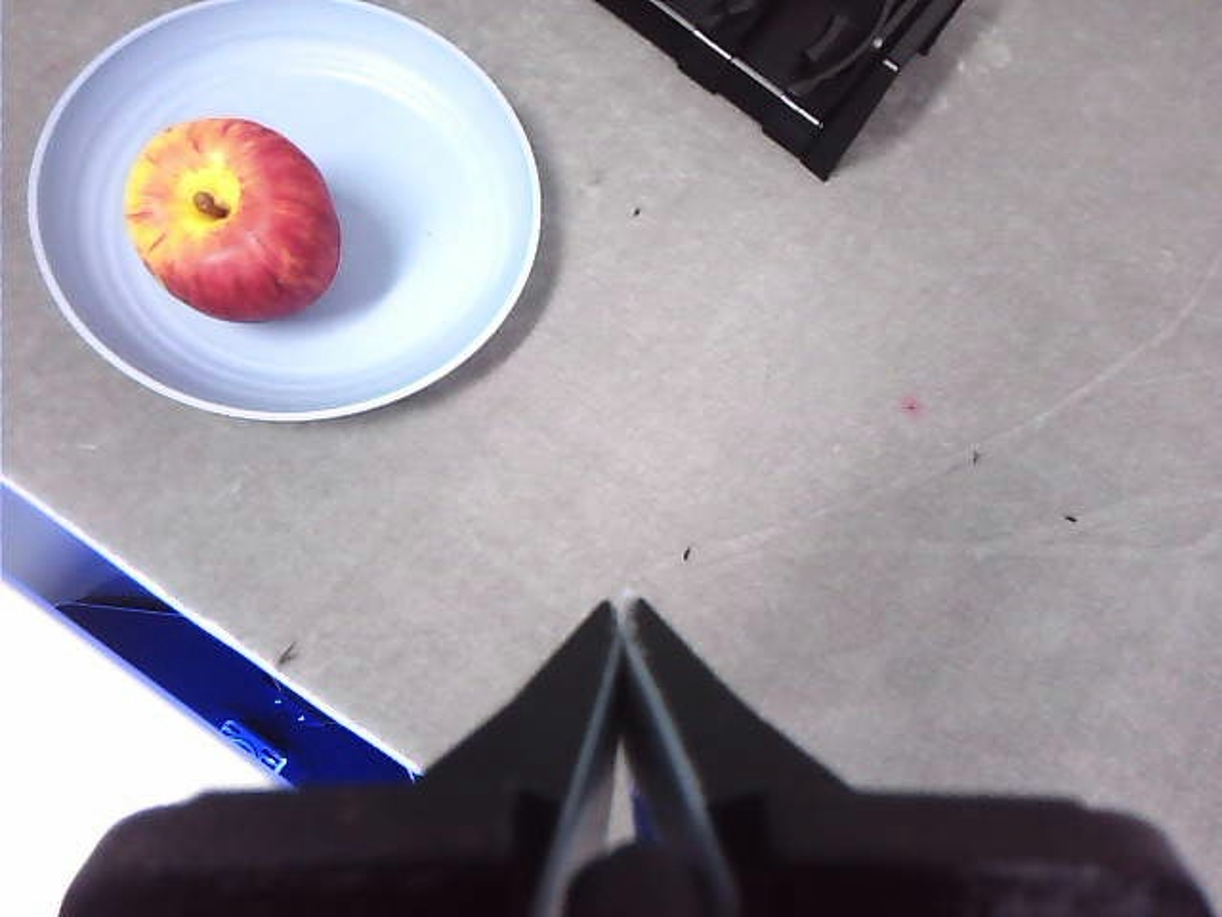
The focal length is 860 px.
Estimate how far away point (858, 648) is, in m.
0.366
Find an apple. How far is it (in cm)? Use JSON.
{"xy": [233, 218], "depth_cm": 30.0}
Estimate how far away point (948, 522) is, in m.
0.390
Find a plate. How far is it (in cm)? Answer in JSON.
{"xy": [411, 170], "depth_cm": 39.3}
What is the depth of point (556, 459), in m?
0.367
